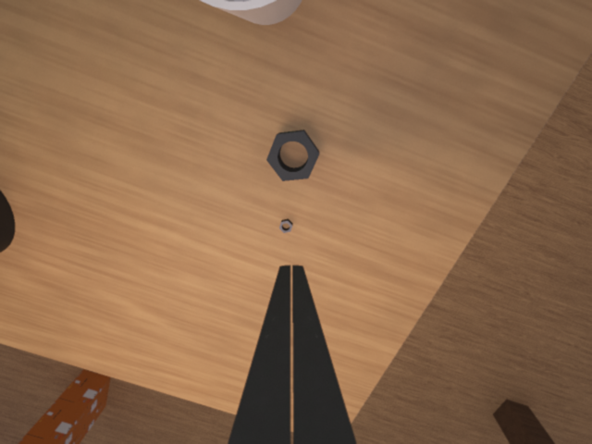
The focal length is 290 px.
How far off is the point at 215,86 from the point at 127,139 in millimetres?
80

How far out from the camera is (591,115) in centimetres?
85.9

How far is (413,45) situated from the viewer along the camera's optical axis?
18.9 cm

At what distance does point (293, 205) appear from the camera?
0.762 ft

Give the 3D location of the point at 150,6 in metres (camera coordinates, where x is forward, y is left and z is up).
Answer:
(0.189, 0.094, 0.139)

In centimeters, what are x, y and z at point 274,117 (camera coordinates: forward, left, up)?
(20.9, 1.5, 7.5)

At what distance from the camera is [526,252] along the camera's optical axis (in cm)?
102.5

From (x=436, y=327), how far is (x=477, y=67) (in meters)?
1.18

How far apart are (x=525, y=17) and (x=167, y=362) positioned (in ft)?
1.31

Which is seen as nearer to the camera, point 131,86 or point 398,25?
point 398,25

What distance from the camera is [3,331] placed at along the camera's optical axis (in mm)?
299

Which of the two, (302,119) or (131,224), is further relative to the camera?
(131,224)

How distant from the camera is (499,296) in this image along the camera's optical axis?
1093 mm

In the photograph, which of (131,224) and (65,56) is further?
(131,224)

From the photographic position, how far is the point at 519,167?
92.4 cm

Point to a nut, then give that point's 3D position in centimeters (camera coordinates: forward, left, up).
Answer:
(289, 170), at (20.9, 0.5, 3.6)

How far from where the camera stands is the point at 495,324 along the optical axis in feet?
3.73

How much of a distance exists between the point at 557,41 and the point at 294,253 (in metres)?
0.23
